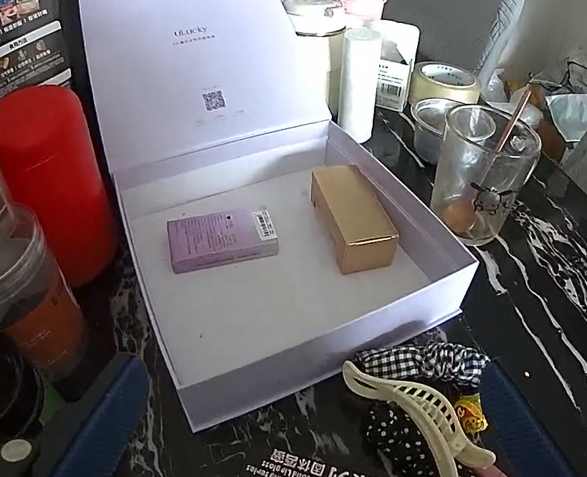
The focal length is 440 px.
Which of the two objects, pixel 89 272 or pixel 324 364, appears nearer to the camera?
pixel 324 364

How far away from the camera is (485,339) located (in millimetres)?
314

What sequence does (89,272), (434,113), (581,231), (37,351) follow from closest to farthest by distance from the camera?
1. (37,351)
2. (89,272)
3. (581,231)
4. (434,113)

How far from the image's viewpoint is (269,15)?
0.443 m

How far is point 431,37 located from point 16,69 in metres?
0.743

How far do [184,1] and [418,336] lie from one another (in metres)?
0.410

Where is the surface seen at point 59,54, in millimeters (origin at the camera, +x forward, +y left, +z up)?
(337, 217, 168)

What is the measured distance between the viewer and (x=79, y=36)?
35.6 cm

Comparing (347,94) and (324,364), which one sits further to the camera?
(347,94)

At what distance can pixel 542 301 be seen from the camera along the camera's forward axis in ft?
1.115

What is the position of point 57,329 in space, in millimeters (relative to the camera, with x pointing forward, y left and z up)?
(263, 160, -62)

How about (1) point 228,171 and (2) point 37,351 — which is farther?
(1) point 228,171

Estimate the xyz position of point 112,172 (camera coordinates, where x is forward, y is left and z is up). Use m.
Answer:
(0.363, 0.160, 0.058)

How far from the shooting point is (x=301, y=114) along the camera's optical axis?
42.5 centimetres

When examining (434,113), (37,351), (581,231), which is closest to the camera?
(37,351)

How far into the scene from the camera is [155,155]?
0.377 meters

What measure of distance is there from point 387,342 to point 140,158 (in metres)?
0.260

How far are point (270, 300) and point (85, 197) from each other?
0.165 m

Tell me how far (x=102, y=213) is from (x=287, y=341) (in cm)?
18.2

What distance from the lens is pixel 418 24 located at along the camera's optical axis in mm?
811

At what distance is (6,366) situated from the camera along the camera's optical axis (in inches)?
8.04

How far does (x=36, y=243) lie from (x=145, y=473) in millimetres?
159

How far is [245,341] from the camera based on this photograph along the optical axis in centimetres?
31.3
